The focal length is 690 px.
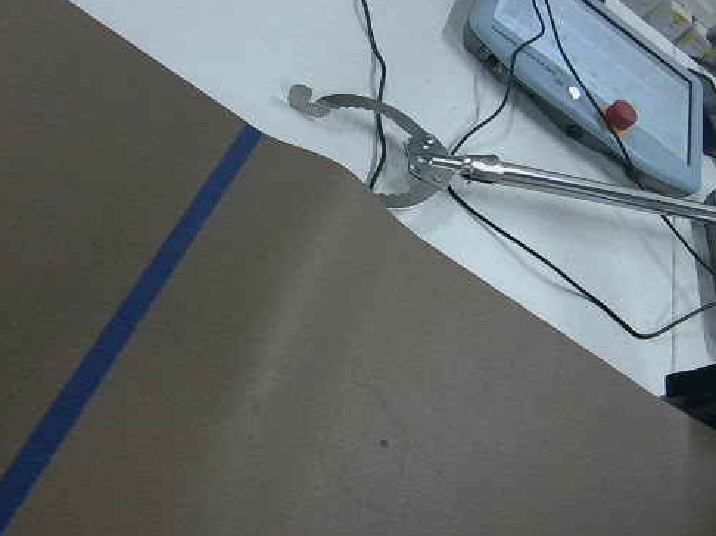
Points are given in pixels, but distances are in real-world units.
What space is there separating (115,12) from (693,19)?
2083mm

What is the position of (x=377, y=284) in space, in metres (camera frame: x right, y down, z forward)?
(0.010, 0.008, 0.335)

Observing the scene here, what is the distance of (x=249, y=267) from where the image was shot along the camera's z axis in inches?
11.94

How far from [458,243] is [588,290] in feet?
0.447

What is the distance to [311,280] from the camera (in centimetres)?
31.7

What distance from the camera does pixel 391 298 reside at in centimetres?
33.6

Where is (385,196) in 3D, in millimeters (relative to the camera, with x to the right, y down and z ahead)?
(20, -52, 502)

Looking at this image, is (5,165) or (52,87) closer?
(5,165)

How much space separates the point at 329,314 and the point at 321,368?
0.027 m

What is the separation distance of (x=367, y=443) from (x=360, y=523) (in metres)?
0.033

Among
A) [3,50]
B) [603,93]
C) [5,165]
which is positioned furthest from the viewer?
[603,93]

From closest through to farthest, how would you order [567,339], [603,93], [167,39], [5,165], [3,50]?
[5,165] < [3,50] < [567,339] < [167,39] < [603,93]

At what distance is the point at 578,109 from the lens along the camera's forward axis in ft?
2.192

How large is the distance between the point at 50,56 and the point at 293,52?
270 millimetres

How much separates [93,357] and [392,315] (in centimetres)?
14.1

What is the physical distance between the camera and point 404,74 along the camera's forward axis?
60.6cm

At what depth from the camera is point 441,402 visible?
1.059 ft

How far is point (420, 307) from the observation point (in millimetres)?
343

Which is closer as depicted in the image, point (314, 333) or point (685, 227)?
point (314, 333)

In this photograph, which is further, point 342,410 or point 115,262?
point 342,410

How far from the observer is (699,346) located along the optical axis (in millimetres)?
639

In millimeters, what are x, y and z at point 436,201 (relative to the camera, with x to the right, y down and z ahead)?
(63, -53, 548)

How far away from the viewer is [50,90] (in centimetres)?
29.3
